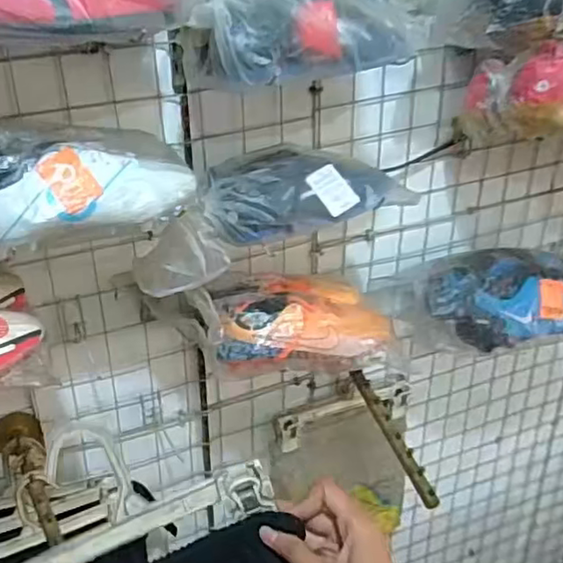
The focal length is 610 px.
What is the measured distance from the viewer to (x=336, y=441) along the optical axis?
3.812 ft

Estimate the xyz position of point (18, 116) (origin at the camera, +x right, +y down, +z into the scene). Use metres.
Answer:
(-0.301, -0.188, 0.651)

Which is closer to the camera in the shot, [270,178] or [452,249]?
[270,178]

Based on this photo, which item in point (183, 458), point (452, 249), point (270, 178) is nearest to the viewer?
point (270, 178)

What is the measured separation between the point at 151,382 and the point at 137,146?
371 mm

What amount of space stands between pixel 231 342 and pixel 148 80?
0.33m

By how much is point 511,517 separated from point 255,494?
120.4cm

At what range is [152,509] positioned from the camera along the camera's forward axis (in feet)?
1.50

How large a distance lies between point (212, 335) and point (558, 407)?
3.280 feet

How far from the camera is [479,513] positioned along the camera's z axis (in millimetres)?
1427

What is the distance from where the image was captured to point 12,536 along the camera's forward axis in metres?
0.74

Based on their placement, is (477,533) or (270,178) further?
(477,533)

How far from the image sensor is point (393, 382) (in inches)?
42.67

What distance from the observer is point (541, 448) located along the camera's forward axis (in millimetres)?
1456

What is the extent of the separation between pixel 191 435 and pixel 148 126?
485 millimetres

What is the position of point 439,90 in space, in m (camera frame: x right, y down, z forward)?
(0.210, -0.269, 0.940)

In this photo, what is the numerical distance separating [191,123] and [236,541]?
0.51m

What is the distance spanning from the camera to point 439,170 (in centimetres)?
100.3

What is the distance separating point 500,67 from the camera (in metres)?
0.83

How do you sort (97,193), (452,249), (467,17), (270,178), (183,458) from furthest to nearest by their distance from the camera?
1. (452,249)
2. (183,458)
3. (467,17)
4. (270,178)
5. (97,193)

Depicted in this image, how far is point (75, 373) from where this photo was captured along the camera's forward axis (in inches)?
31.53

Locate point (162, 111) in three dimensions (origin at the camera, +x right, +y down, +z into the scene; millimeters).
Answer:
(-151, -208, 739)

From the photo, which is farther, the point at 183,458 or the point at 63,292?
the point at 183,458
